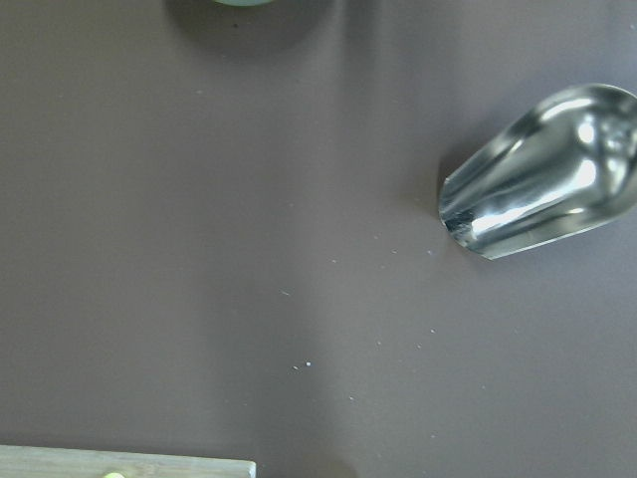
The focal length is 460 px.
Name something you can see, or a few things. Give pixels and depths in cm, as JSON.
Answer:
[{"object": "metal scoop", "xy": [542, 190], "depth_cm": 33.6}]

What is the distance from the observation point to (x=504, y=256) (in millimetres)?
363

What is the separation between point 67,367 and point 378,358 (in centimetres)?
26.0

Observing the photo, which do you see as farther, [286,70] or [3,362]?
[3,362]

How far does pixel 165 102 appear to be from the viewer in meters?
0.368

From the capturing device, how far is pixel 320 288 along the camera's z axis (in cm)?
37.1

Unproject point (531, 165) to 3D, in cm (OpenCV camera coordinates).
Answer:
(15.4, -5.2, 33.5)

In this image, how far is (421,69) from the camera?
356 millimetres

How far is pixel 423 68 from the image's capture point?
356mm

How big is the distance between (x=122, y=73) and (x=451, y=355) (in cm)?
34.7

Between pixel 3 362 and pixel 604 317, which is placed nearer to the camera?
pixel 604 317

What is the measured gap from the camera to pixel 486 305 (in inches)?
14.38

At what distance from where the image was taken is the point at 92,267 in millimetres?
379

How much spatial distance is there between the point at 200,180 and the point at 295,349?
156mm

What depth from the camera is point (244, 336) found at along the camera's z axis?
0.376 m

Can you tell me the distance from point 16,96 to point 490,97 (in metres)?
0.379

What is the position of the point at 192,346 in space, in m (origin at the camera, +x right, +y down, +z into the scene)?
(-0.105, 0.089, 0.379)
